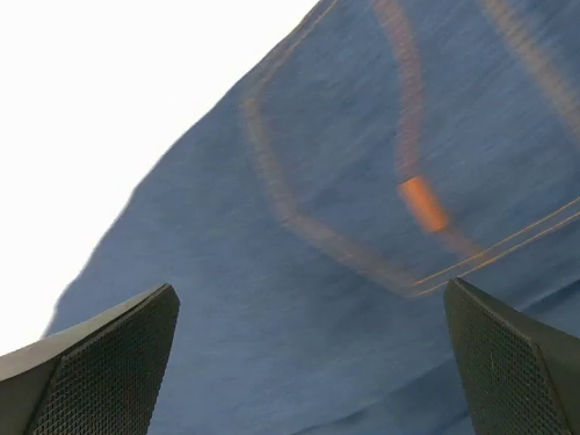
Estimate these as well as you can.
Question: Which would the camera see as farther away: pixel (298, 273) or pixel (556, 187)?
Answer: pixel (298, 273)

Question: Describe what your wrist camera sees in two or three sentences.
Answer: A blue denim garment with tan stitching and a small orange patch fills most of the view. A plain, bright white area lies beyond it at the upper left. The dark, textured fingers of my gripper reach in from the bottom left and bottom right.

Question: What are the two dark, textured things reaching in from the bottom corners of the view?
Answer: your gripper's fingers

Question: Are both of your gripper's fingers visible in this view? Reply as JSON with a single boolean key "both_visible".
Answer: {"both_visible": true}

